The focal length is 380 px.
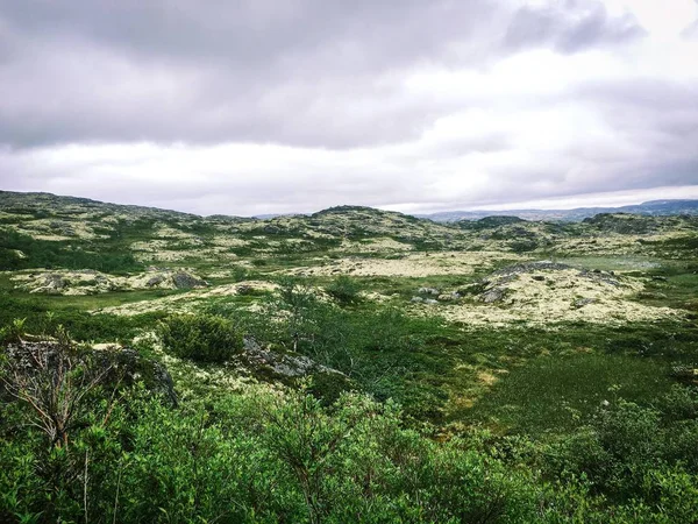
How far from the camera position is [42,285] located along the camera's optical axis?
77375 millimetres

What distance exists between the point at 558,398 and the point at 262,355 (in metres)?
26.5

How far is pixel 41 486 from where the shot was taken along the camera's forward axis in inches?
286

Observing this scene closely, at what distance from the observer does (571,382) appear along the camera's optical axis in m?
37.8

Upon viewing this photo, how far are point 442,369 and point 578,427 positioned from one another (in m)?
17.0

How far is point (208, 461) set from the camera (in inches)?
353

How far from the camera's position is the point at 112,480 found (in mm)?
8453

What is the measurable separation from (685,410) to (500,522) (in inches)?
1013

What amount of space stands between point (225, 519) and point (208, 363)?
19350 mm

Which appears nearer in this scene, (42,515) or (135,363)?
(42,515)

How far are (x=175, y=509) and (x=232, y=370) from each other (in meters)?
19.9

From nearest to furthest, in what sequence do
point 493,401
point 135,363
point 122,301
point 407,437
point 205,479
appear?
point 205,479, point 407,437, point 135,363, point 493,401, point 122,301

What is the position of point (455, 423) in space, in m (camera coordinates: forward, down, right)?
(30.55, 12.90, 8.52)

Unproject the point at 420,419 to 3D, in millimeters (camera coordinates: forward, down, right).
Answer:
(30469, 12586, 5712)

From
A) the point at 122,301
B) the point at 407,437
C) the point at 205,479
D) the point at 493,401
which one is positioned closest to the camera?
the point at 205,479

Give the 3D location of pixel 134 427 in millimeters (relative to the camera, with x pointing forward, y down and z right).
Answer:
(10219, 4439, -5748)

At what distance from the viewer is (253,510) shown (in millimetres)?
7543

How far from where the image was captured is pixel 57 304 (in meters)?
63.1

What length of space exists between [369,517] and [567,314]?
67.3 m

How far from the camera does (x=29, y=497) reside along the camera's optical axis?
650 centimetres

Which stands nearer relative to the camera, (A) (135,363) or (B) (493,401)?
(A) (135,363)

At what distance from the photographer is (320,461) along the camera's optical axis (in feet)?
31.9

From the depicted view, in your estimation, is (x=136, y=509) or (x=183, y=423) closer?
(x=136, y=509)
